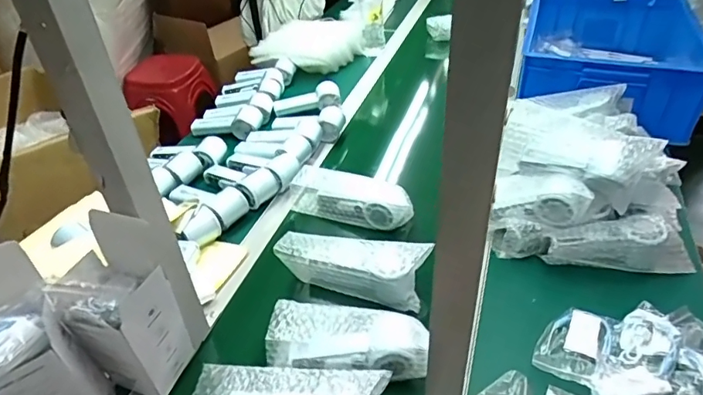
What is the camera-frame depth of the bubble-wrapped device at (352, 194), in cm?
84.5
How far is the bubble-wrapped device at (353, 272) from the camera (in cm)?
71.3
